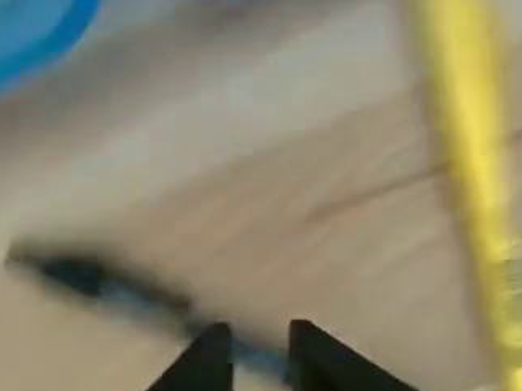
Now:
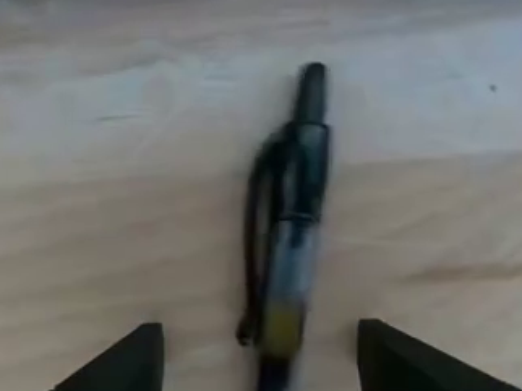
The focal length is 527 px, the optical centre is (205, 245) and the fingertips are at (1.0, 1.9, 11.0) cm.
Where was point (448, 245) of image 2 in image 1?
[324, 191]
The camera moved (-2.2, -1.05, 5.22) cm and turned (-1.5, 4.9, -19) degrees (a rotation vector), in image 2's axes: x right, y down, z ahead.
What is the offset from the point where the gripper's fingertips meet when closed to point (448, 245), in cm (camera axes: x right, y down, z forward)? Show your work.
Match in image 1: (324, 191)
Lens distortion: small
With the camera's turn undone = (324, 191) rotated by (1.5, -4.9, 19) degrees = (292, 212)
Parallax in x = 292 - 448 = -156 px
Pixels from centre = 292 - 205 = 87 px
Depth = (focal length · move right - pixels from centre · move ahead) / parallax = (527 · (-2.2) - 87 · 5.22) / (-156) = (-1159.4 - 454.14) / (-156) = -1613.54 / (-156) = 10.3 cm
Right of the camera = (x - centre x) · depth / focal length = (448 - 205) · 10.3 / 527 = 4.7 cm
Down from the camera = (y - centre y) · depth / focal length = (245 - 245) · 10.3 / 527 = 0.0 cm
Offset = (right, down, depth) - fingertips = (4.7, 0.0, 10.3) - (1.0, 1.9, 11.0) = (3.7, -1.9, -0.7) cm
Between the fingers? no
